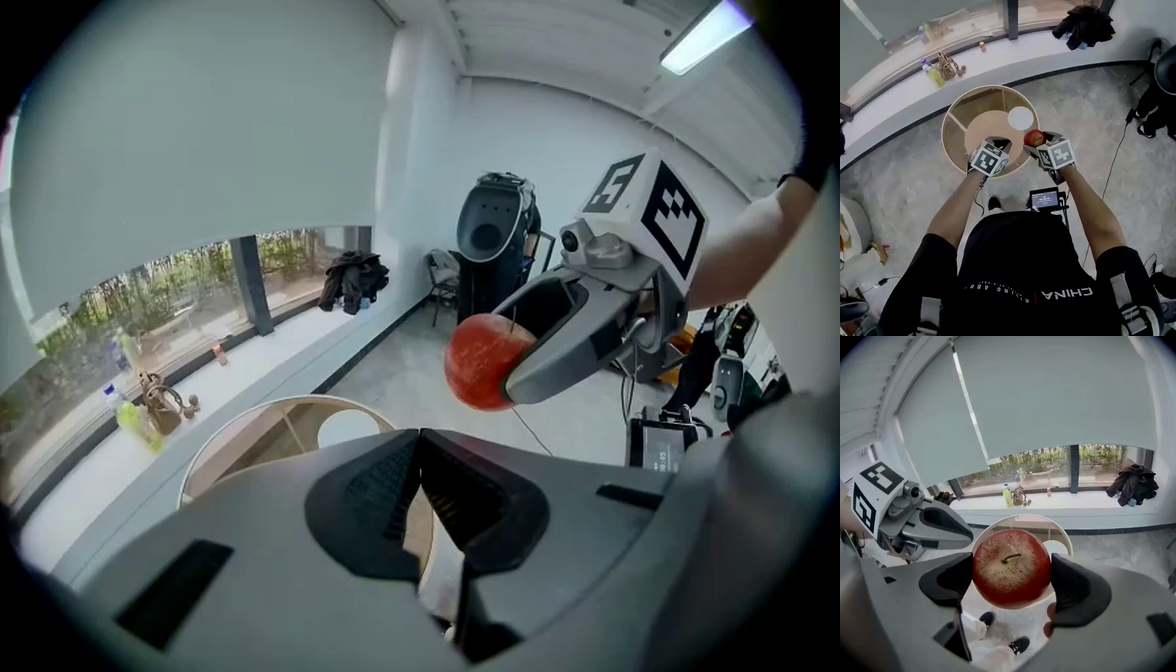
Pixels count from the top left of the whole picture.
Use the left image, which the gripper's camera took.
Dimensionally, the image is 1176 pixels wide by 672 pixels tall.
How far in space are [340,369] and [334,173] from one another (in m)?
1.231

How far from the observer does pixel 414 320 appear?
2.151 metres

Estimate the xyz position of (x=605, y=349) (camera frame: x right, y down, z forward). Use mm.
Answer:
(100, 8, 84)

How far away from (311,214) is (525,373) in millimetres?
1245

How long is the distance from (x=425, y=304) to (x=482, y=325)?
2440mm

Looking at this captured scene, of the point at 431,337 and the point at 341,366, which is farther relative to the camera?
the point at 431,337

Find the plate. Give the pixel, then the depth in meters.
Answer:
(344,428), 0.504 meters

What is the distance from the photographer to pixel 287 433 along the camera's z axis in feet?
1.801

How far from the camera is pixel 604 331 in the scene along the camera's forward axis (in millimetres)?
80

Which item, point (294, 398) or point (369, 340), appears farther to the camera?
point (369, 340)

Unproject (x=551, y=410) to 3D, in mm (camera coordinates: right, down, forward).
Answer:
(961, 550, 1246)

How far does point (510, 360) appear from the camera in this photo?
118 millimetres

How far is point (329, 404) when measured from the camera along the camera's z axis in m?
0.594

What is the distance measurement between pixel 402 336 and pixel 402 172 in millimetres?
1381

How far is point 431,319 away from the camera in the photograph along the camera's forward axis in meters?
2.223

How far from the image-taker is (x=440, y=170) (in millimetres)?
1744

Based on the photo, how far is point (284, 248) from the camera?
102.4cm

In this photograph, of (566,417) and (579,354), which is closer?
(579,354)

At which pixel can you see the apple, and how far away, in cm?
(487, 364), 12.3 cm
